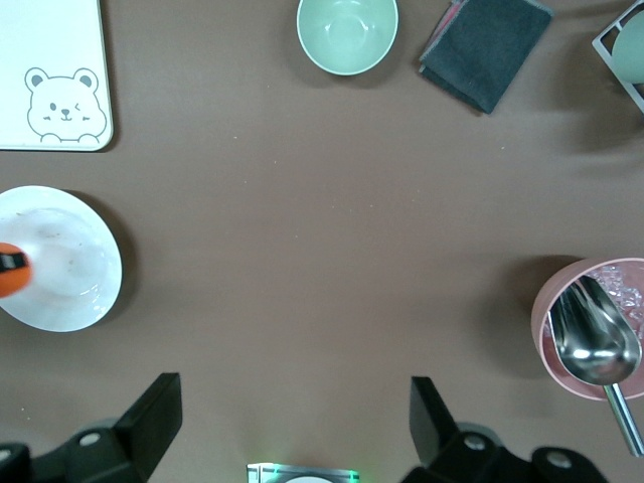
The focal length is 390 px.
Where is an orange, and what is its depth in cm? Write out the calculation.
Pixel: (8, 275)
Edge pixels: (16, 247), (16, 292)
Apparent size = 292 - 247 = 45 px
Actual size ≈ 6.4 cm
Depth = focal length * actual size / apparent size = 390 * 6.4 / 45 = 55.5 cm
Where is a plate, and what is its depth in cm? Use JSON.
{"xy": [60, 277], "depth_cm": 60.6}
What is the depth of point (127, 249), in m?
0.597
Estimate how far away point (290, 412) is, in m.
0.647
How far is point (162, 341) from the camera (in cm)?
63.0
